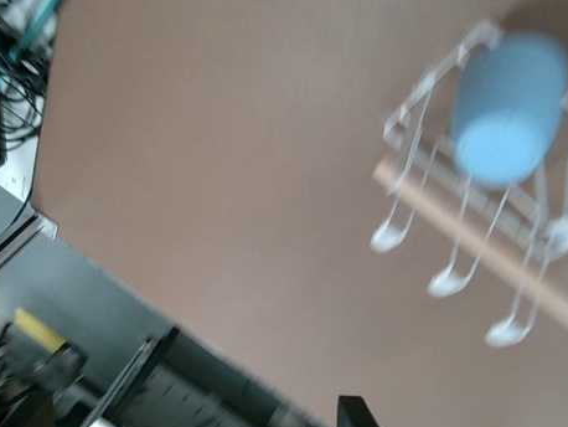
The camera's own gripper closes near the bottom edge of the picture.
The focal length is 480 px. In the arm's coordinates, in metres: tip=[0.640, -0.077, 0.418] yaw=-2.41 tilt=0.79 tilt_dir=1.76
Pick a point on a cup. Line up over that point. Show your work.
Cup: pixel (507, 108)
Spot straight below the gripper: (418, 32)
Gap right in the picture: about 0.079 m
Gap up in the picture: about 0.011 m, ignoring height (the point only appears below the landing spot because of the viewpoint)
Picture right, in the arm's axes = (cos(yaw), sin(yaw)) = (cos(-2.41), sin(-2.41)) = (-0.744, -0.668)
Picture up, in the arm's axes = (-sin(yaw), cos(yaw)) = (0.668, -0.744)
Move = gap right * picture right + gap up * picture up = 0.079 * (-0.744, -0.668) + 0.011 * (0.668, -0.744) = (-0.051, -0.061) m
Goal = tip + move = (0.640, -0.077) + (-0.051, -0.061) = (0.589, -0.138) m
Length of the move = sqrt((-0.051)^2 + (-0.061)^2) = 0.080 m
Already lined up (within 0.02 m)? 0.080 >= 0.02, so no
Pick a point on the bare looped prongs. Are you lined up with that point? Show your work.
Bare looped prongs: pixel (445, 282)
Spot straight below the gripper: (418, 32)
Gap right in the picture: about 0.086 m
Gap up in the picture: about -0.151 m
Picture right, in the arm's axes = (cos(yaw), sin(yaw)) = (cos(-2.41), sin(-2.41)) = (-0.744, -0.668)
Picture up, in the arm's axes = (-sin(yaw), cos(yaw)) = (0.668, -0.744)
Move = gap right * picture right + gap up * picture up = 0.086 * (-0.744, -0.668) + (-0.151) * (0.668, -0.744) = (-0.165, 0.055) m
Goal = tip + move = (0.640, -0.077) + (-0.165, 0.055) = (0.475, -0.022) m
Length of the move = sqrt((-0.165)^2 + 0.055^2) = 0.174 m
Lined up (within 0.02 m)? 0.174 >= 0.02, so no
